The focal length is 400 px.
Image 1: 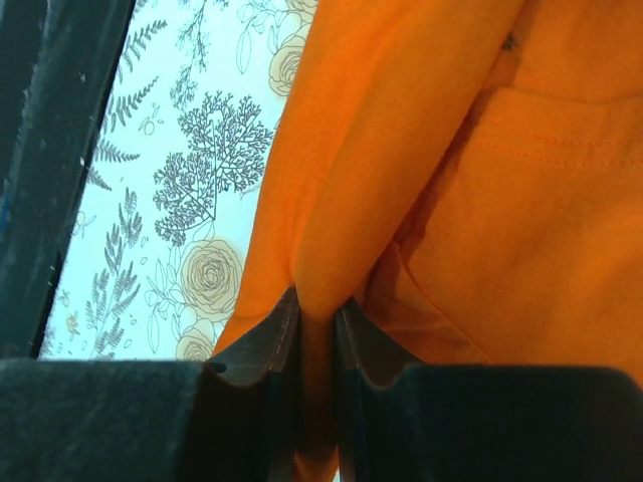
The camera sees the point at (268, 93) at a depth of 18 centimeters.
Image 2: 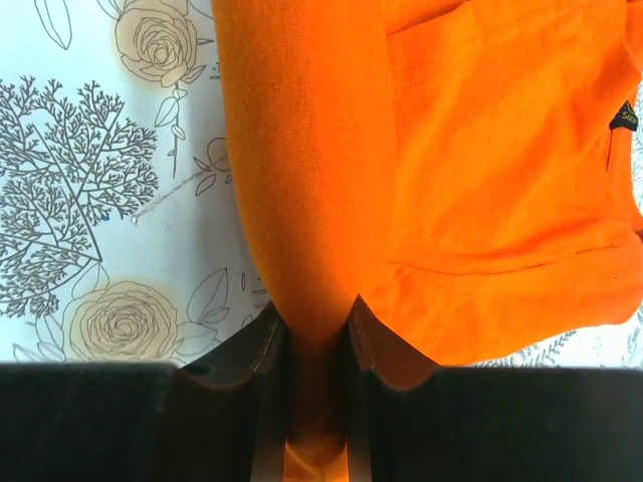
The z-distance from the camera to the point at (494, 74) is 17 centimeters.
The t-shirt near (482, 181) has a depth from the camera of 18 centimeters.
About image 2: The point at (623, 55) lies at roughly 20 centimeters from the camera.
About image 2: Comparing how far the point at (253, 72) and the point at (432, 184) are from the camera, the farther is the point at (432, 184).
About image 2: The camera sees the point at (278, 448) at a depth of 9 centimeters.
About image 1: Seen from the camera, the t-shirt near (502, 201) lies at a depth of 13 centimeters.
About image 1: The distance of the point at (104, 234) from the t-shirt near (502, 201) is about 21 centimeters.
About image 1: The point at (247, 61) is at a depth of 19 centimeters.
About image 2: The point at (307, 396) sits 11 centimeters from the camera.
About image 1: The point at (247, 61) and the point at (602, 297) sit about 17 centimeters from each other.
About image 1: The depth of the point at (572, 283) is 12 centimeters.
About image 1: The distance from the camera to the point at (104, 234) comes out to 23 centimeters.
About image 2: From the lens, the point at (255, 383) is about 6 centimeters away.
